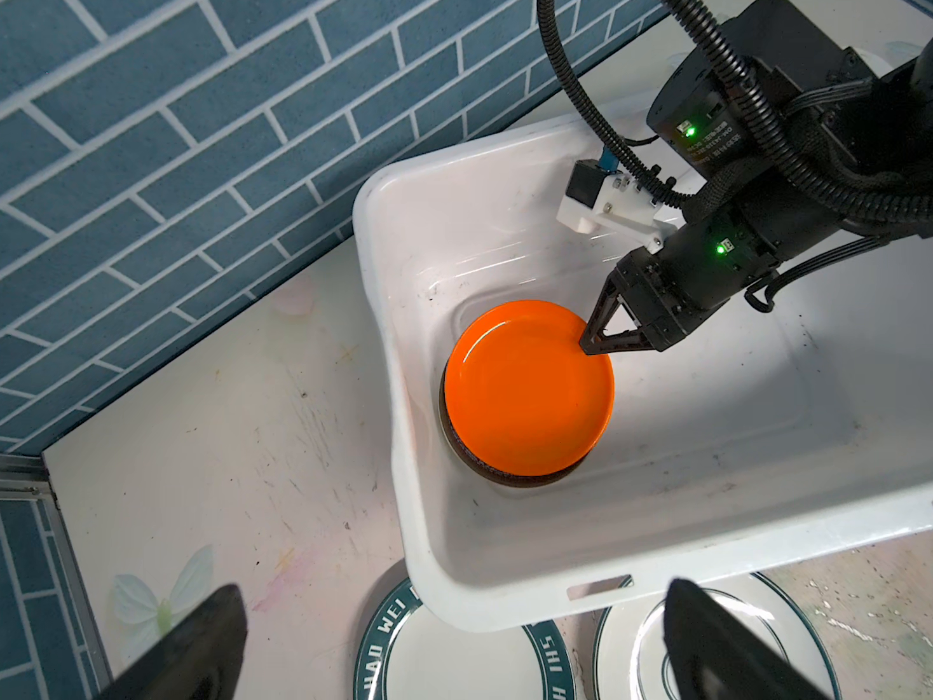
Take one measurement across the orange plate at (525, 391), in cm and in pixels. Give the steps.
Physical size ≈ 14.8 cm
Edge pixels: (480, 317), (576, 461)
Size in pixels = √((576 - 480)² + (461 - 317)²) = 173 px
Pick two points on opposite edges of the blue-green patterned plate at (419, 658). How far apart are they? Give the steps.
Physical size ≈ 16.8 cm
Edge pixels: (362, 639), (562, 639)
Size in pixels = 562 - 362 = 200 px
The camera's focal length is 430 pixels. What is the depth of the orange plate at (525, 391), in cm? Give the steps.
Distance = focal length · physical size / size in pixels = 430 · 14.8 / 173 = 36.8 cm
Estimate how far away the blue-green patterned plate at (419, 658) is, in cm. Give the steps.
Distance = focal length · physical size / size in pixels = 430 · 16.8 / 200 = 36.1 cm
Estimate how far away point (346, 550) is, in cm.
40.4
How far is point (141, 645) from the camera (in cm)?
40.1
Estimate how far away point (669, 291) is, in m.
0.288
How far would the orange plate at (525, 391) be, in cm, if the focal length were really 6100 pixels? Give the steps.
Distance = focal length · physical size / size in pixels = 6100 · 14.8 / 173 = 521.8 cm
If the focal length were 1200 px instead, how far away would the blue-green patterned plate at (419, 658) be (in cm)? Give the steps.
Distance = focal length · physical size / size in pixels = 1200 · 16.8 / 200 = 100.8 cm
